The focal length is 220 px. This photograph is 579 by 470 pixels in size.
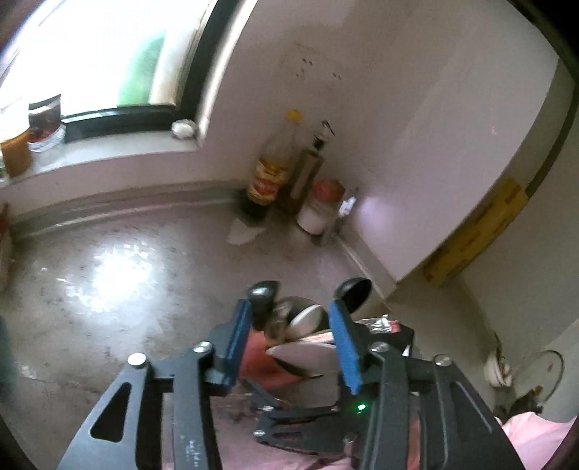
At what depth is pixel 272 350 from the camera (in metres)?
0.157

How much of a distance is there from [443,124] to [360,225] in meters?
0.316

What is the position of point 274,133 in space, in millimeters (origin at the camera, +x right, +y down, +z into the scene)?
(-30, -238, 424)

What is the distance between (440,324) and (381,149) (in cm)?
52.2

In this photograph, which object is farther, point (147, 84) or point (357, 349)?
point (147, 84)

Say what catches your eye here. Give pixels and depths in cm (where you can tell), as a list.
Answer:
- window [91, 54]
- desk [119, 264]: 29.2 cm

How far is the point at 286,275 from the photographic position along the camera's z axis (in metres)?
0.427

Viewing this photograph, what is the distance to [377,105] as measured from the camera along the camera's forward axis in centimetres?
40.9

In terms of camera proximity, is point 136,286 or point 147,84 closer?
point 136,286

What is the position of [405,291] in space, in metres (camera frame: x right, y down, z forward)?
(0.331, 0.122, 0.558)

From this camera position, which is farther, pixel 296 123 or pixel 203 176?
pixel 203 176

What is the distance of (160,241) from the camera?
0.356 metres

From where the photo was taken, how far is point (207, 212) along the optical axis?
1.480 ft

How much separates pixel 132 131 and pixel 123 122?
0.032 metres

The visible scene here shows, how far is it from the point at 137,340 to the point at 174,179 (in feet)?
1.001

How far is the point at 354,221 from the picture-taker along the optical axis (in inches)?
21.26

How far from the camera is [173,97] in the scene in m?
0.360

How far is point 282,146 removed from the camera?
398 mm
